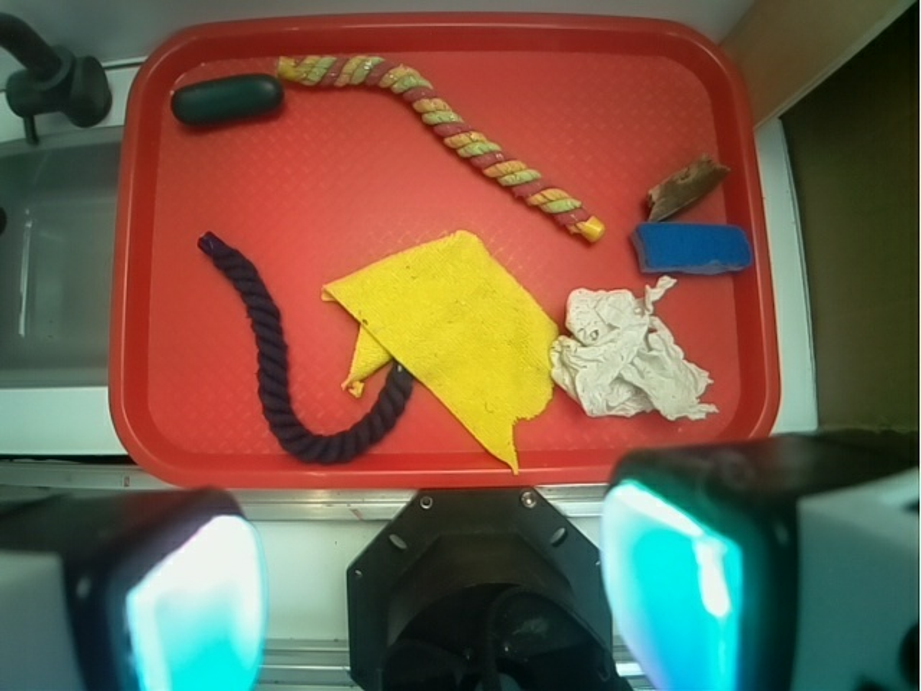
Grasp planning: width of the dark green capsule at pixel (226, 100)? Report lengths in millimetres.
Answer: It measures about 27mm.
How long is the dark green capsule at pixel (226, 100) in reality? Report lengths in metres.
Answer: Roughly 0.071m at its longest.
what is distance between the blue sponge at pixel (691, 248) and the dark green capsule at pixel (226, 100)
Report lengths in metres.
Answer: Estimated: 0.301m.
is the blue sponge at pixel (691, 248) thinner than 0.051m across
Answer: yes
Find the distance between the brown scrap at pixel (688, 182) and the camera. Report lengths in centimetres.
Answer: 28.0cm from the camera.
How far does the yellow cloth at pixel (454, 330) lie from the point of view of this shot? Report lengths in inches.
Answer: 11.3in from the camera.
